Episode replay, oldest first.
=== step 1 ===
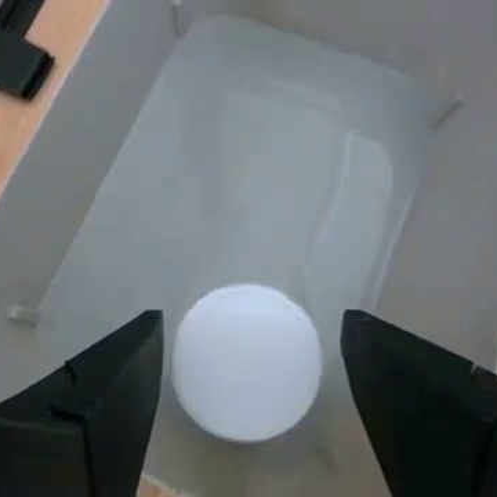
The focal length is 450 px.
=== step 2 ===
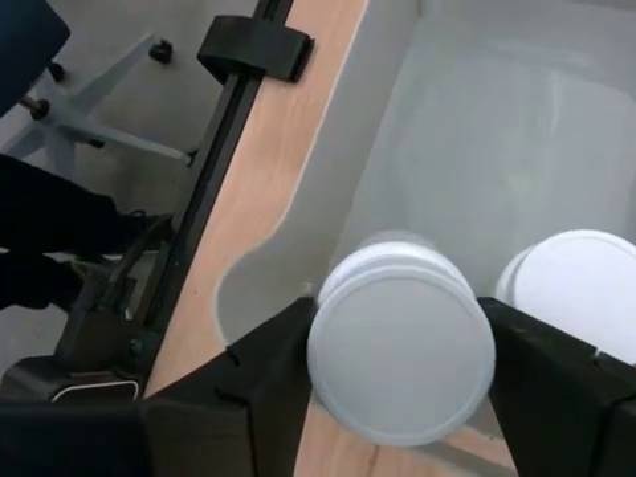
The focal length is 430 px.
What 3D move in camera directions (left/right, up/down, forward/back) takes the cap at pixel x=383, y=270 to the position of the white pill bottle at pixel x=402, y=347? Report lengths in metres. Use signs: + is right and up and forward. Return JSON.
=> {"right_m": 0.004, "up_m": -0.015, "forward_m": 0.001}
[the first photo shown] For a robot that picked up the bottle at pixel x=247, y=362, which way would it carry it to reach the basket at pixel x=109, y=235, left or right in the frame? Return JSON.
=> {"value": "left"}
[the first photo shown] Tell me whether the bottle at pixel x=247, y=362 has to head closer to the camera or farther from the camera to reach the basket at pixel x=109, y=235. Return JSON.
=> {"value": "farther"}
